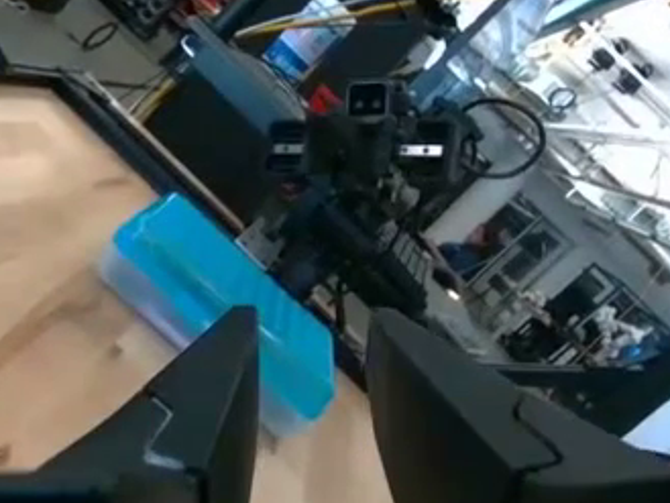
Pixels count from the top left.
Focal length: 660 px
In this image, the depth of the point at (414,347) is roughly 3.6 inches.
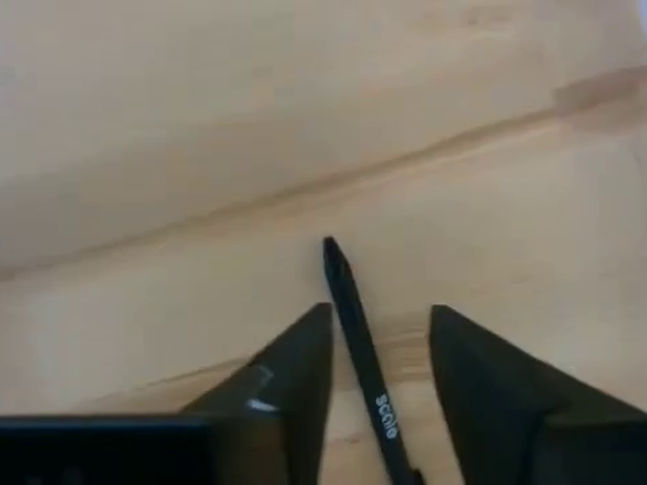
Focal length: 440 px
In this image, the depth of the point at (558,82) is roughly 6.6 inches.
